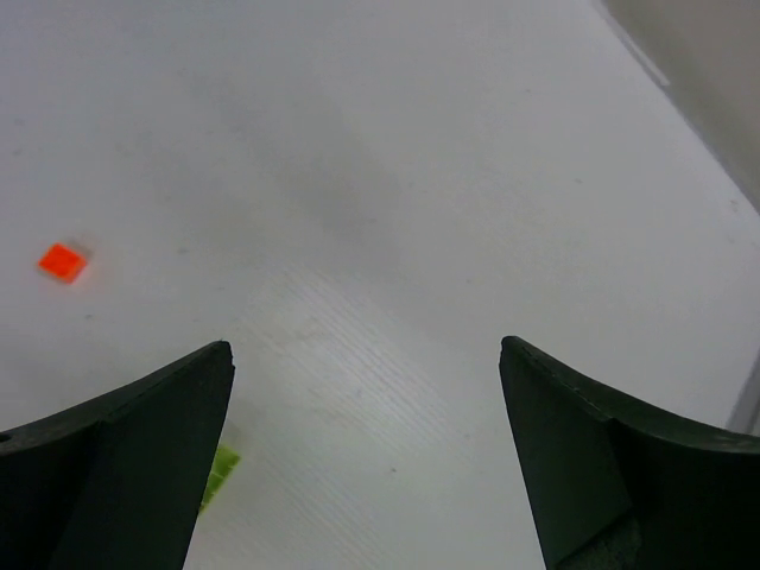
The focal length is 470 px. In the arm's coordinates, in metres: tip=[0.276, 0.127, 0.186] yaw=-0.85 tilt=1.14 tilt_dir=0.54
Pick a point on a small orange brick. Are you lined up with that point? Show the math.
Small orange brick: at (62, 261)
Spot straight below the gripper: (283, 375)
Error right in the picture ≈ -0.126 m
Error up in the picture ≈ 0.059 m
Picture right, in the arm's axes = (cos(yaw), sin(yaw)) = (cos(-0.85), sin(-0.85)) = (0.660, -0.751)
Picture up, in the arm's axes = (-sin(yaw), cos(yaw)) = (0.751, 0.660)
Move = error right × picture right + error up × picture up = -0.126 × (0.660, -0.751) + 0.059 × (0.751, 0.660) = (-0.039, 0.134) m
Goal = tip + move = (0.276, 0.127) + (-0.039, 0.134) = (0.237, 0.261) m
Distance to move = √((-0.039)² + 0.134²) = 0.140 m
Lined up (within 0.02 m)? 0.140 ≥ 0.02, so no
